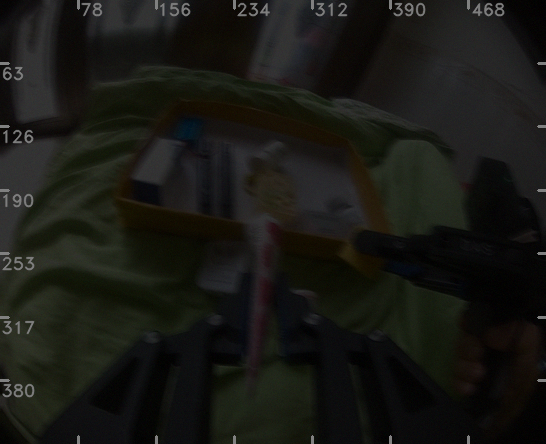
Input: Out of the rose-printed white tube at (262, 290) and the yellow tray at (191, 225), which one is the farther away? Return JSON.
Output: {"answer": "yellow tray"}
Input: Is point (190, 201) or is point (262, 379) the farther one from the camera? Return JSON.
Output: {"answer": "point (190, 201)"}
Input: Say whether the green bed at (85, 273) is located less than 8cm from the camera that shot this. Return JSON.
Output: {"answer": false}
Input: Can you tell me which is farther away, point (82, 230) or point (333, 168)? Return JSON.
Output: {"answer": "point (333, 168)"}
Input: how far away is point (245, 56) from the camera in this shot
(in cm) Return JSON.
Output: {"answer_cm": 75.3}
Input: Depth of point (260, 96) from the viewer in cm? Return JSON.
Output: {"answer_cm": 32.7}
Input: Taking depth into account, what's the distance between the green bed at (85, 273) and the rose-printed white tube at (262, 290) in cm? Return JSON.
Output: {"answer_cm": 15.3}
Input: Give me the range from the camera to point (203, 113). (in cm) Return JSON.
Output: {"answer_cm": 30.0}
